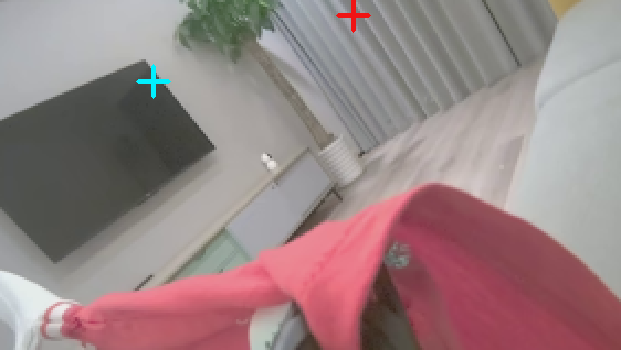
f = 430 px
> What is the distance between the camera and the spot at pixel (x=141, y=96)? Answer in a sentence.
The camera sees the spot at pixel (x=141, y=96) at a depth of 2.85 m.
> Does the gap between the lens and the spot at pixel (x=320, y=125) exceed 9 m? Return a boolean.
false
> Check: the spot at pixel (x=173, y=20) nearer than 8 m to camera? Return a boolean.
true
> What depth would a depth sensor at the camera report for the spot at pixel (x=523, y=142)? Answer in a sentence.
The camera sees the spot at pixel (x=523, y=142) at a depth of 2.01 m.
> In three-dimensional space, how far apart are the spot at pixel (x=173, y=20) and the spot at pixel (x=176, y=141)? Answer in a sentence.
distance from the spot at pixel (x=173, y=20) to the spot at pixel (x=176, y=141) is roughly 1.05 m
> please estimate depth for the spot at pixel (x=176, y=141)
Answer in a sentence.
Looking through the camera, the spot at pixel (x=176, y=141) is about 2.88 m away.
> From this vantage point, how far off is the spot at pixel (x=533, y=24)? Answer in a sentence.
The camera is separated from the spot at pixel (x=533, y=24) by 3.14 m.
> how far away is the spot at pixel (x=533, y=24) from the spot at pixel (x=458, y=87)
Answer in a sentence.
Between the spot at pixel (x=458, y=87) and the spot at pixel (x=533, y=24), the distance is 0.73 m.
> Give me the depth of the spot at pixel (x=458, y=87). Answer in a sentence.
The estimated depth of the spot at pixel (x=458, y=87) from the camera is 3.63 m.
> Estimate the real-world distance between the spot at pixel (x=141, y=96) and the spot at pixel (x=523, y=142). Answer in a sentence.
Taking depth into account, the spot at pixel (x=141, y=96) and the spot at pixel (x=523, y=142) are 2.27 m apart.
